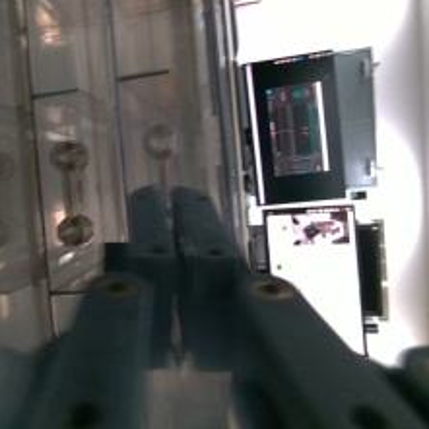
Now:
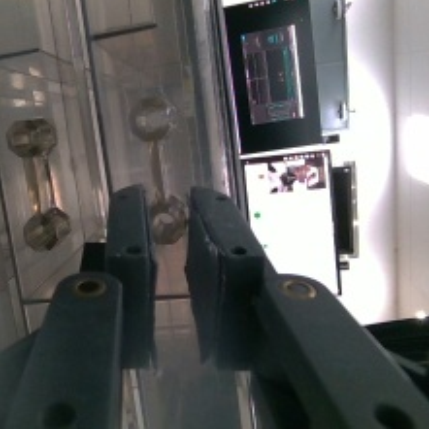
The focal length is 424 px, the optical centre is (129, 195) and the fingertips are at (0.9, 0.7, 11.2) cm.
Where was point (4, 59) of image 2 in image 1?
[51, 96]
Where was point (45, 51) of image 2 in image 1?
[82, 91]
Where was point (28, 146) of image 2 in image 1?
[65, 163]
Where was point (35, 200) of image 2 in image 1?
[68, 207]
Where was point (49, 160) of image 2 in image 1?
[81, 176]
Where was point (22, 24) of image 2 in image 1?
[64, 69]
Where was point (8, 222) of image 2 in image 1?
[44, 226]
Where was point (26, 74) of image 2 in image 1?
[67, 109]
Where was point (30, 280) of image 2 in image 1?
[58, 274]
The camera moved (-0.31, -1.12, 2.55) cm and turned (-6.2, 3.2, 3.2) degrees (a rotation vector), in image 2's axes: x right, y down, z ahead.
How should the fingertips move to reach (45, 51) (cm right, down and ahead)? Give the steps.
Same point in image 1: (82, 91)
Lens distortion: small
Corrected for the turn = (82, 91) rotated by (6.2, -3.2, -3.2) degrees = (49, 43)
Disparity in y = 43 − 51 = -8 px, too small to triangulate
Depth ≈ 10.1 cm
Right of the camera = (x − centre x) × depth ÷ focal length = (45 − 129) × 10.1 ÷ 424 = -2.0 cm
Down from the camera = (y − centre y) × depth ÷ focal length = (51 − 195) × 10.1 ÷ 424 = -3.4 cm
From the fingertips = (right, down, depth) − fingertips = (-2.0, -3.4, 10.1) − (0.9, 0.7, 11.2) = (-2.9, -4.1, -1.1) cm
Between the fingers? no
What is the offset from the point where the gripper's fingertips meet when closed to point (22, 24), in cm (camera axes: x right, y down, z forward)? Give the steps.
Same point in image 1: (64, 69)
Lens distortion: small
Corrected for the turn = (64, 69) rotated by (6.2, -3.2, -3.2) degrees = (28, 20)
Disparity in x = 28 − 22 = 6 px, too small to triangulate
Depth ≈ 11.7 cm
Right of the camera = (x − centre x) × depth ÷ focal length = (22 − 129) × 11.7 ÷ 424 = -3.0 cm
Down from the camera = (y − centre y) × depth ÷ focal length = (24 − 195) × 11.7 ÷ 424 = -4.7 cm
From the fingertips = (right, down, depth) − fingertips = (-3.0, -4.7, 11.7) − (0.9, 0.7, 11.2) = (-3.9, -5.4, 0.5) cm
Between the fingers? no
